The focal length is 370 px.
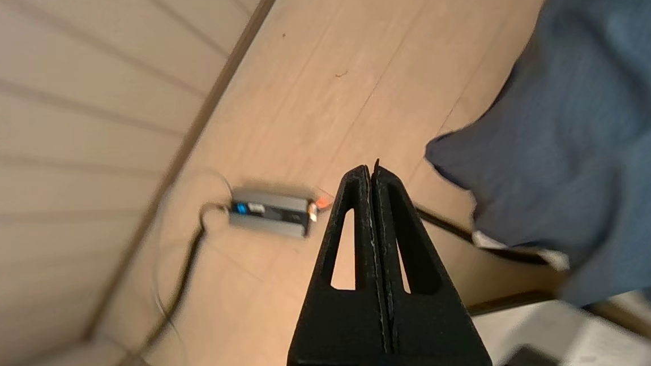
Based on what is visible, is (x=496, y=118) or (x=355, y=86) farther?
(x=355, y=86)

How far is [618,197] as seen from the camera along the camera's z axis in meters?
0.328

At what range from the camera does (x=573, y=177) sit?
1.145ft

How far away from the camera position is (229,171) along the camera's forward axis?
3.774 ft

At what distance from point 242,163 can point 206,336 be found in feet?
1.746

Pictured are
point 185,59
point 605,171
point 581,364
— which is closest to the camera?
point 605,171

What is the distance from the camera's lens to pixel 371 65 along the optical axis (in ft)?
3.500

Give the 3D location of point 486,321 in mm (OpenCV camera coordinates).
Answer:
(310, 268, 694)

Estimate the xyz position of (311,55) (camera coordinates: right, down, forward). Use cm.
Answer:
(-4.2, -38.2, 111.7)

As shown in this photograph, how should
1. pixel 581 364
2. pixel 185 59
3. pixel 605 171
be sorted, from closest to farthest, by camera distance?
1. pixel 605 171
2. pixel 581 364
3. pixel 185 59

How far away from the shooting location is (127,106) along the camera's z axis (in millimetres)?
908

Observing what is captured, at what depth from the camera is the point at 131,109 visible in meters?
0.920

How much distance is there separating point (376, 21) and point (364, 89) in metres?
0.205

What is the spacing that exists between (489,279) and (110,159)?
1004 millimetres

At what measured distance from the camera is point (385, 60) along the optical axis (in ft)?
3.471

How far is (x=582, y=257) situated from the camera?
40.7cm

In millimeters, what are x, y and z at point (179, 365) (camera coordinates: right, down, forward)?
(-441, 549, 1107)

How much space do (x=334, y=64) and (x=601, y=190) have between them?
872mm

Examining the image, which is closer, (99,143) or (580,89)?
(580,89)

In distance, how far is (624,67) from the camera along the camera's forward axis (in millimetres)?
325

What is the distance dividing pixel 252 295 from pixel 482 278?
2.103ft

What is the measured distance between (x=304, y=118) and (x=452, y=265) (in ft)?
1.927

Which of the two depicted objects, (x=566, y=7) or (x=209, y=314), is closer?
(x=566, y=7)
